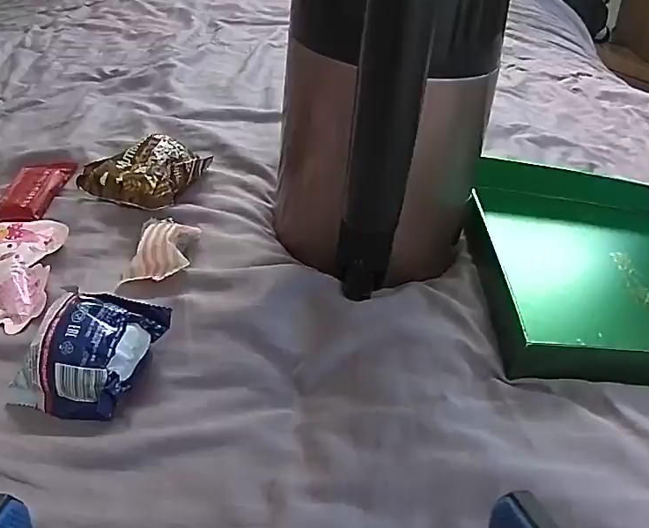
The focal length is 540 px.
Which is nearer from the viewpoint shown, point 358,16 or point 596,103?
point 358,16

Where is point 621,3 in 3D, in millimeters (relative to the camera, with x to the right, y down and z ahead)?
(1178, -1050, 1720)

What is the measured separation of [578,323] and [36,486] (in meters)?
0.359

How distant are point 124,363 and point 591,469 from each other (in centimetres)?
26.2

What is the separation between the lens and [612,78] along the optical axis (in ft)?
3.142

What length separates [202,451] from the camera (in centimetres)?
25.4

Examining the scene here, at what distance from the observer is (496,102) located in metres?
0.629

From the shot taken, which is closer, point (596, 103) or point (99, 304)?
point (99, 304)

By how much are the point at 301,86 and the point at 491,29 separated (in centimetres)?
12.1

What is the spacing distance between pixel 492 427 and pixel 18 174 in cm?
42.8

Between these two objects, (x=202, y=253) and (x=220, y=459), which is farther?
(x=202, y=253)

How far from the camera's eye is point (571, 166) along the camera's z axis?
52.1 centimetres

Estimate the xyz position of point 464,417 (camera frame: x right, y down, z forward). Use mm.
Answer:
(77, 81, 279)

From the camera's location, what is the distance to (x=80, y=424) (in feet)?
0.854

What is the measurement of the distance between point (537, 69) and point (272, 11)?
468mm

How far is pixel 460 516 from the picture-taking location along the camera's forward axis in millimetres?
235

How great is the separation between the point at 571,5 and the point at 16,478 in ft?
6.320

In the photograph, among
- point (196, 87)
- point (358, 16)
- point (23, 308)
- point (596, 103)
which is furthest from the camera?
point (596, 103)

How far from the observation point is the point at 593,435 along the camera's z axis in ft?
0.896

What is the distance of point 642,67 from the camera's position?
1.545 metres

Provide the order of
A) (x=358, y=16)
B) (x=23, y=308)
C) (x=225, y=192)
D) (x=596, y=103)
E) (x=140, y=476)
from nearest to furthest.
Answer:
(x=140, y=476) < (x=358, y=16) < (x=23, y=308) < (x=225, y=192) < (x=596, y=103)

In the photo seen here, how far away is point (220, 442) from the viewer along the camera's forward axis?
26.0cm

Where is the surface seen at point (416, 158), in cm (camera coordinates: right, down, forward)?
(5.6, -6.4, 31.7)
